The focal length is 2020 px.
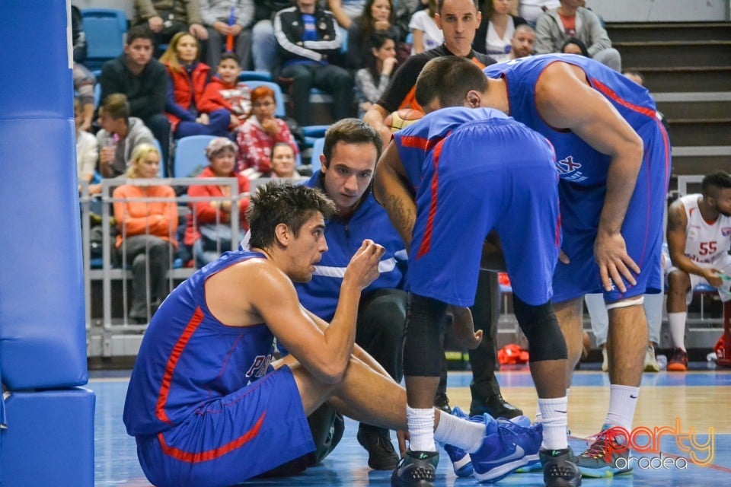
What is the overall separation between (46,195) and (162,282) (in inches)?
368

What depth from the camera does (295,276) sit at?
6.21 m

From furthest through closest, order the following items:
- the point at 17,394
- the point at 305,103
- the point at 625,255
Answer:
the point at 305,103 > the point at 625,255 > the point at 17,394

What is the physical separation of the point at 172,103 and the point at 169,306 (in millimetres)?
11911

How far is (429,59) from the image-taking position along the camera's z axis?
9477 millimetres

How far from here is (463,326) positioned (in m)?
6.48

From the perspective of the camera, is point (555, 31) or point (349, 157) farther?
point (555, 31)

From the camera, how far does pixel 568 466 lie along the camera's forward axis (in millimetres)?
5836

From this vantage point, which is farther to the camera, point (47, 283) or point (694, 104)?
point (694, 104)

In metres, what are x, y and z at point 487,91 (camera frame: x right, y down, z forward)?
(0.40, -0.49, 6.60)

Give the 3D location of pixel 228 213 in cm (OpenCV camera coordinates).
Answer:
(-103, -23, 1519)

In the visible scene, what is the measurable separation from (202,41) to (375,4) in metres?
1.70

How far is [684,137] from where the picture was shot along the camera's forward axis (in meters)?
20.8

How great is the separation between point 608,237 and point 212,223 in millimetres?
8584

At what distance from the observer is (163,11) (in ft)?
63.0

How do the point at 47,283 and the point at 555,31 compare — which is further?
the point at 555,31

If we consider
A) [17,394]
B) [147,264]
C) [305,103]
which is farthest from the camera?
[305,103]

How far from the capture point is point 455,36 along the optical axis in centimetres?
930

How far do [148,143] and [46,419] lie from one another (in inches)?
426

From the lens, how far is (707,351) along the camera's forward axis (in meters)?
16.4

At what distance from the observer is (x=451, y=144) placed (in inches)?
233

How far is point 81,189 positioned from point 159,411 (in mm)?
8989

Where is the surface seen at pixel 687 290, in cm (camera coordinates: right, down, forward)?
(252, 37, 1584)
